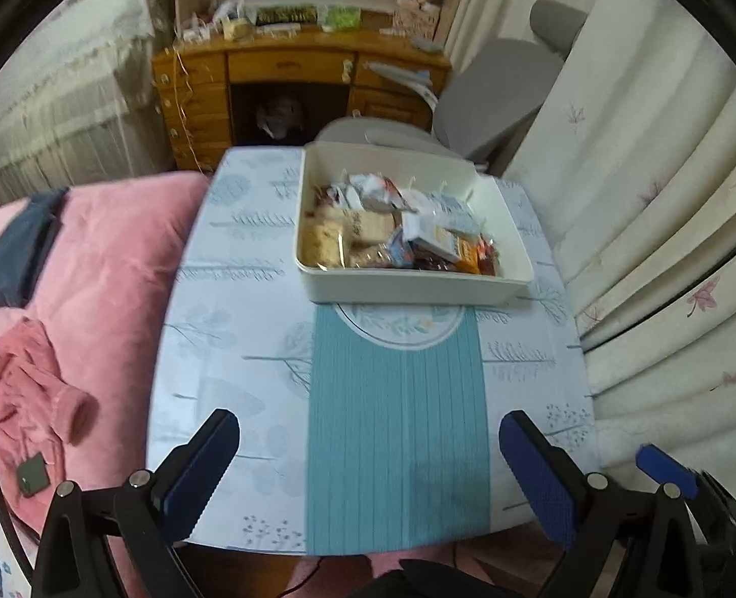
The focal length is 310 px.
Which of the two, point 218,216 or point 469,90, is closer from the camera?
point 218,216

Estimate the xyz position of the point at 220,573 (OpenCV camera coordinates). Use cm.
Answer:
(-46.3, 83.5, 59.5)

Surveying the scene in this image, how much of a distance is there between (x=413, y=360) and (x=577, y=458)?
0.32m

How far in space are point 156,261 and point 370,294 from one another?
1.591 ft

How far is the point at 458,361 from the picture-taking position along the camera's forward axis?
0.41m

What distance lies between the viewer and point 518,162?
63.0cm

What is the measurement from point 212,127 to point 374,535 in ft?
4.90

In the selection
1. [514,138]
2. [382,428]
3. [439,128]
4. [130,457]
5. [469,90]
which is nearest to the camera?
[382,428]

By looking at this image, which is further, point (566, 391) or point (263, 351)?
point (566, 391)

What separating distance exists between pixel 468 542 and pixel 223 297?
462 mm

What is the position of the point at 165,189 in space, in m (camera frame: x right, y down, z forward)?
(-0.500, -0.285, 0.627)

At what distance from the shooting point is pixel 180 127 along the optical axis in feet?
3.48

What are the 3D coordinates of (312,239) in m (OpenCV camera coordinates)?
(-0.073, -0.079, 0.404)

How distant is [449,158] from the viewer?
0.48 metres

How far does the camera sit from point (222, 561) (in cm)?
62.3

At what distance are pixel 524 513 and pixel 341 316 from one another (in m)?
0.38

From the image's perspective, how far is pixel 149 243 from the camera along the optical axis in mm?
553

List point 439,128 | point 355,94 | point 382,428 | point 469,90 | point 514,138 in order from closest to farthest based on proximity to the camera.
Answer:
point 382,428
point 514,138
point 469,90
point 439,128
point 355,94

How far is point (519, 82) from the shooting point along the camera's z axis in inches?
22.35

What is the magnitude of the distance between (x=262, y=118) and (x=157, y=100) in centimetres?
56.6

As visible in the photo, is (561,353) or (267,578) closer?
(561,353)

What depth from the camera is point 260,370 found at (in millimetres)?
355

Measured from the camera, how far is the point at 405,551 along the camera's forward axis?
275 mm
